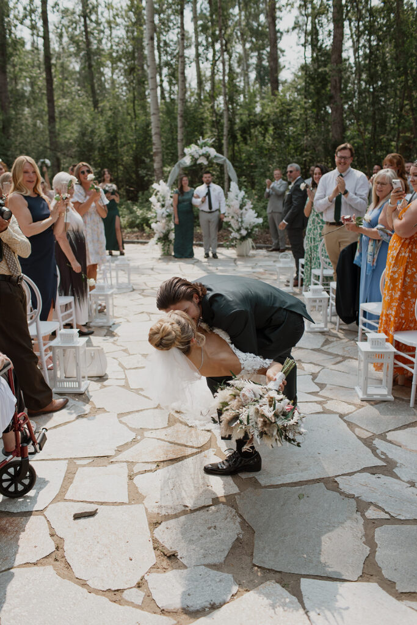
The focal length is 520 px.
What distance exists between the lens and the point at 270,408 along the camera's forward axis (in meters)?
2.65

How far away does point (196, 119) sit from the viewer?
2264 centimetres

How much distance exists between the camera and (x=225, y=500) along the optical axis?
10.5ft

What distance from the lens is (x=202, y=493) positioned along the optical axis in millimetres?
3289

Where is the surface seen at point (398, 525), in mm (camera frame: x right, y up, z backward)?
(1070, -1199, -2908)

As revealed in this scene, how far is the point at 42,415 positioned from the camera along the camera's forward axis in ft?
14.5

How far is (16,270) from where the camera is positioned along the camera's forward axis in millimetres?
3861

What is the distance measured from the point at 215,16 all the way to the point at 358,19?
11.3 meters

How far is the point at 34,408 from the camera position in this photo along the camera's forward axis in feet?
14.2

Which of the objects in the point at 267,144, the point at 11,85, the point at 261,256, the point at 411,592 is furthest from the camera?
the point at 11,85

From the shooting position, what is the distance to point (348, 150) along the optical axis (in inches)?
269

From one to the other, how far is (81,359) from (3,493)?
1.84 metres

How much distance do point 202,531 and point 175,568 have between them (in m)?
0.31

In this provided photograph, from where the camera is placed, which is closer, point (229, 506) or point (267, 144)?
point (229, 506)

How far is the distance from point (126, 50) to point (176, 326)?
28335 mm

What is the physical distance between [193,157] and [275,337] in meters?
11.0

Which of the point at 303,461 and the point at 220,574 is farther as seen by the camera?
the point at 303,461

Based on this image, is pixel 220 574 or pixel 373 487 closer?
pixel 220 574

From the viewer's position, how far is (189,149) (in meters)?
13.6

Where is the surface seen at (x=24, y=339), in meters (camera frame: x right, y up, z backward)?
(-1.42, -0.21, -4.00)

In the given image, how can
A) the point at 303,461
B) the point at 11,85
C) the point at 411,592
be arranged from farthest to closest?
the point at 11,85 > the point at 303,461 > the point at 411,592

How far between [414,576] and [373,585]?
23cm

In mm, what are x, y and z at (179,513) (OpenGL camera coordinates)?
(-175, -1204, -3100)
